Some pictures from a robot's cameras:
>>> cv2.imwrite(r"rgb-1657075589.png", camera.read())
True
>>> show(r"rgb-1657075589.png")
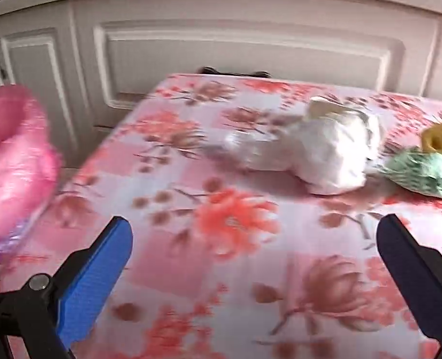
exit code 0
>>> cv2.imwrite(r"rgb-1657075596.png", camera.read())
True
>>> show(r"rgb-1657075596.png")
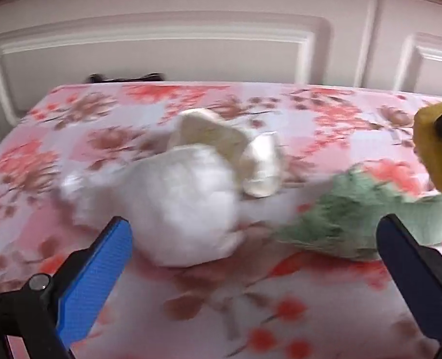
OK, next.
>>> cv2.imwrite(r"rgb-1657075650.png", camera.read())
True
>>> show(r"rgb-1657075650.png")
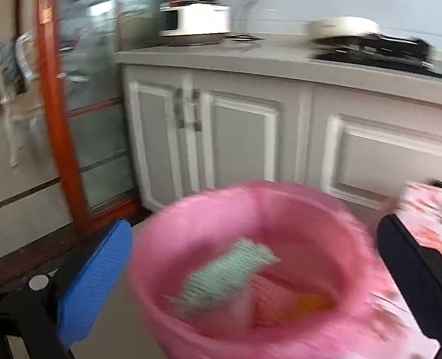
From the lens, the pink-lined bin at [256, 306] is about 31.9 cm away.
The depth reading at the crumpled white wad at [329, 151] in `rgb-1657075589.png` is 23.7 cm.
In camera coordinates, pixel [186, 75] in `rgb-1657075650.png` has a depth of 83.0 cm.
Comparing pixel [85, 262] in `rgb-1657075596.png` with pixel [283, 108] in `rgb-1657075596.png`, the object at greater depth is pixel [283, 108] in `rgb-1657075596.png`.
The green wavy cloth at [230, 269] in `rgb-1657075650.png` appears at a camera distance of 33.4 cm.
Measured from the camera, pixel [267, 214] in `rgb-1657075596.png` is 22.3 cm away.
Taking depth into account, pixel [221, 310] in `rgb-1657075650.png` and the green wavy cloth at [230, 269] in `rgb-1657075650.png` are 5.1 cm apart.
